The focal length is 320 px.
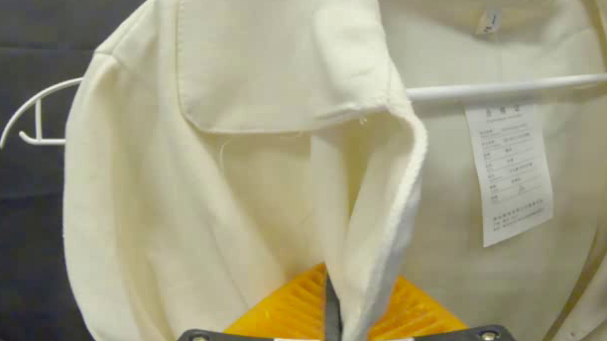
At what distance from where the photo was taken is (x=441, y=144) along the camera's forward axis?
0.484ft

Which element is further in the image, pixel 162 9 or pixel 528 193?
pixel 528 193

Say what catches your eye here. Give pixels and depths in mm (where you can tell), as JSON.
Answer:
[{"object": "white hanger", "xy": [502, 89]}, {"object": "cream shirt", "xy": [264, 137], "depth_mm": 128}, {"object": "paper tag", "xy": [510, 169], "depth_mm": 146}]

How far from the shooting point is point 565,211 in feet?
0.489

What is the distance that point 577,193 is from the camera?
145 mm

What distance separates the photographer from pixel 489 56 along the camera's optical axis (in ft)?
0.467

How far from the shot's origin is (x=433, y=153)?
148 millimetres

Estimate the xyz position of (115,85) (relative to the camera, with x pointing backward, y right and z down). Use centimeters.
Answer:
(-11.7, -8.4, -3.6)

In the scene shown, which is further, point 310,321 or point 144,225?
point 144,225

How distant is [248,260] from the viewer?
125mm

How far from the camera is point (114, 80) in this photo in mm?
116

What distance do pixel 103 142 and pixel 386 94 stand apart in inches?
4.54

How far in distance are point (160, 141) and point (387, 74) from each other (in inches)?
3.80

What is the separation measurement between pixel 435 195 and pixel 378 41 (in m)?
0.095

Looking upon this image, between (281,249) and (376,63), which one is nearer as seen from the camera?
(376,63)

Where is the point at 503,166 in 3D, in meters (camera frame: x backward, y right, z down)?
(-0.146, 0.105, 0.002)

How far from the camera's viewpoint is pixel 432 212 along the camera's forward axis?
0.505 feet

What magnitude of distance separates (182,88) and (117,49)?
0.135 ft
